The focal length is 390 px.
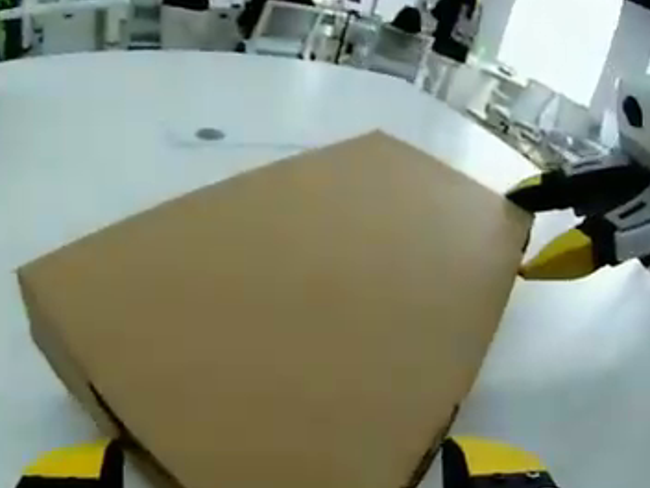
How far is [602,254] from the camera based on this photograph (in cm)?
19.1

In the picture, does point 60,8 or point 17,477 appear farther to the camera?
point 60,8

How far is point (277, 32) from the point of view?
7.736 feet

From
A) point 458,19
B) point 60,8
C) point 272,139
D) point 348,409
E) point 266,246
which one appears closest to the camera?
point 348,409

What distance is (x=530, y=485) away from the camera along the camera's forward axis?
0.244 ft

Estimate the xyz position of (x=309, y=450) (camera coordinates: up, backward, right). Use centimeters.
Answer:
(-5.5, -9.4, -0.3)

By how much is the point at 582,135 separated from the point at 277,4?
3.055 m

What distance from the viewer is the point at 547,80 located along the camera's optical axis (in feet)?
13.847

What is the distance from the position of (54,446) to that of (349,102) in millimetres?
728

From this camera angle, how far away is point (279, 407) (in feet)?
0.334

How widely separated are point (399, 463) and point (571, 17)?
5707 millimetres

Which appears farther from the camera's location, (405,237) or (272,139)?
(272,139)

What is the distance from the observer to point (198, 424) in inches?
3.59

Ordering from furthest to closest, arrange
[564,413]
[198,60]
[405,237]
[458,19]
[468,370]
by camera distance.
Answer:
1. [458,19]
2. [198,60]
3. [564,413]
4. [405,237]
5. [468,370]

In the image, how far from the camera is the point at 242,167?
0.409 m

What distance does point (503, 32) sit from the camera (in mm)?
4616

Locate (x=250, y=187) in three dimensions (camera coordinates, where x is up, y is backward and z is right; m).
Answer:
(0.028, -0.187, -0.036)

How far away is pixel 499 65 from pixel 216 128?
17.725ft

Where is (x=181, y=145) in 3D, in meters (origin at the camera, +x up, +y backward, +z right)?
(0.117, -0.424, -0.164)

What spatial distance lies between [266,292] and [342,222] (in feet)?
0.202

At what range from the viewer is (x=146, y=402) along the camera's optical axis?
0.300 feet

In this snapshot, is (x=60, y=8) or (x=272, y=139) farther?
(x=60, y=8)

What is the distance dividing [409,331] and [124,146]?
390 millimetres
